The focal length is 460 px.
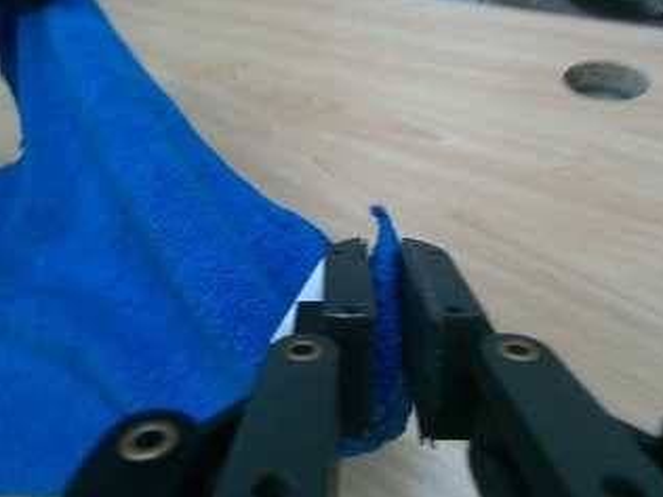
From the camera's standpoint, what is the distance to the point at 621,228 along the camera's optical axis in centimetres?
20.5

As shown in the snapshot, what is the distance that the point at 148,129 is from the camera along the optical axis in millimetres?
186

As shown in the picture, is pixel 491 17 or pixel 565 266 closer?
pixel 565 266

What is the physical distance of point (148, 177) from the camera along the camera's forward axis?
175mm

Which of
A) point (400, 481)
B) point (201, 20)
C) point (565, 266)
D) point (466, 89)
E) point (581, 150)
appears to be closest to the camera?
point (400, 481)

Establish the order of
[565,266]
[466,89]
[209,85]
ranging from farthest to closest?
[209,85] → [466,89] → [565,266]

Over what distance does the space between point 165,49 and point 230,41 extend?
0.059m

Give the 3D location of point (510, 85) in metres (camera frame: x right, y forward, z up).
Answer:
(0.117, 0.294, 0.106)

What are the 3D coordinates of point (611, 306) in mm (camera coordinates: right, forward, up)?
(112, 180, -23)

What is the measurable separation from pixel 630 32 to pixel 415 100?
6.77 inches

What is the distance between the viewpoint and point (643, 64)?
292 millimetres

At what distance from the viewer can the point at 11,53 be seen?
0.232 metres

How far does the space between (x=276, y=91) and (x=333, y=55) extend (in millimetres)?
62

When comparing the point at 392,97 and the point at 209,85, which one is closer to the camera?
the point at 392,97

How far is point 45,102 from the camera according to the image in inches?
8.75

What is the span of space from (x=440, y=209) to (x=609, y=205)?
79mm

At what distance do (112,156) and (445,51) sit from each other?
0.256 meters

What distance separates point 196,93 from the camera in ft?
1.116

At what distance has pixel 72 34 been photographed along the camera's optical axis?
21.1cm

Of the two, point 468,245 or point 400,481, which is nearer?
point 400,481

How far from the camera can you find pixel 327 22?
39.7 centimetres

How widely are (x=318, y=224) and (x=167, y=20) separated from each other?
34.0 cm

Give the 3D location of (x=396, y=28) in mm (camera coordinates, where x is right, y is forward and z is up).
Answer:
(54, 372, 180)
